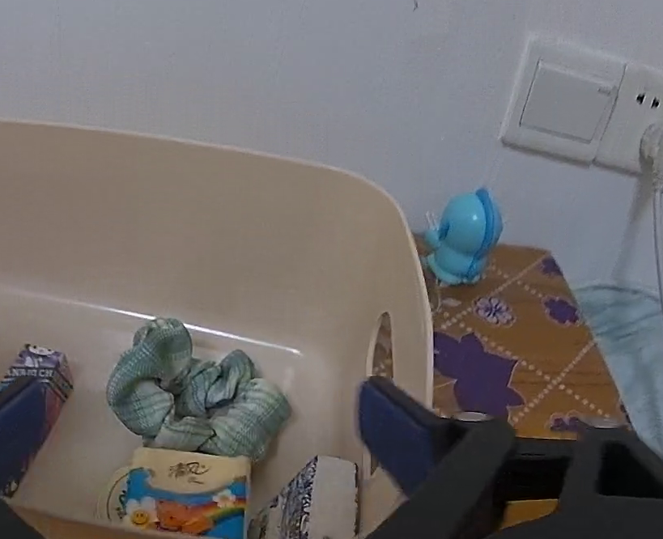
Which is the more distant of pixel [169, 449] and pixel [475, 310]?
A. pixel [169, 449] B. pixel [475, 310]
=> B.
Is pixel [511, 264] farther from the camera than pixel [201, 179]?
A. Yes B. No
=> A.
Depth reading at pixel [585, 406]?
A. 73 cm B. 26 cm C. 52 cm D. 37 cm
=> D.
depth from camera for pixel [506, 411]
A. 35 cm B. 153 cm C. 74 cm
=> A.
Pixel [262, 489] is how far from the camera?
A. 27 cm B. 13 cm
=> A.
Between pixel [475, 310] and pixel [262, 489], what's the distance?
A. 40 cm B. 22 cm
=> B.
